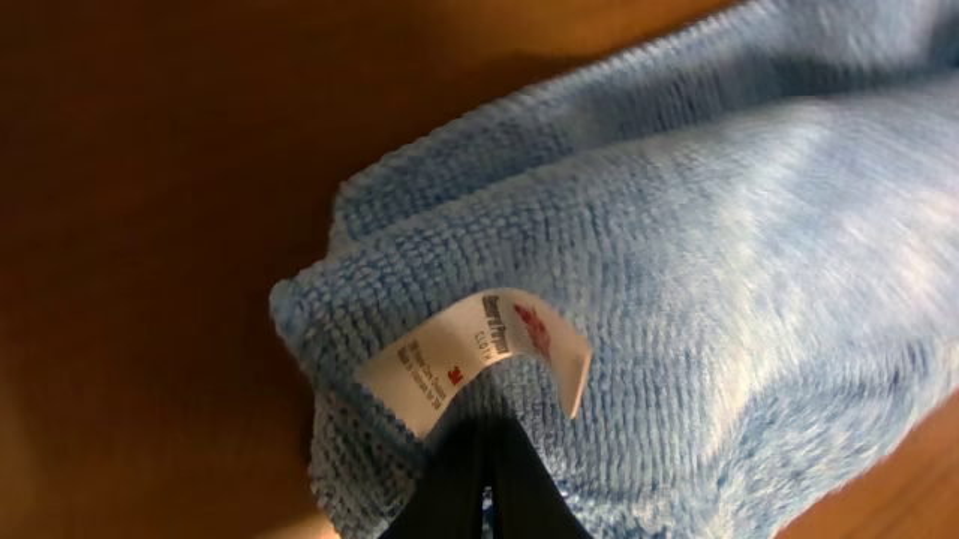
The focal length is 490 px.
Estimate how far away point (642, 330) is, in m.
0.109
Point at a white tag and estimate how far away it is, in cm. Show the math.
Location: (498, 324)
Edges: (355, 377), (588, 345)
Apparent size = sqrt((588 - 355)^2 + (377 - 345)^2) = 235 px
True size: about 4.9 cm
Distance from the camera = focal length * true size / apparent size = 490 * 4.9 / 235 = 10.2 cm
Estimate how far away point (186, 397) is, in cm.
7.7
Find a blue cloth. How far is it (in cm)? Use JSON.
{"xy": [705, 189], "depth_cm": 11.3}
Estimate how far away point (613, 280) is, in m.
0.105
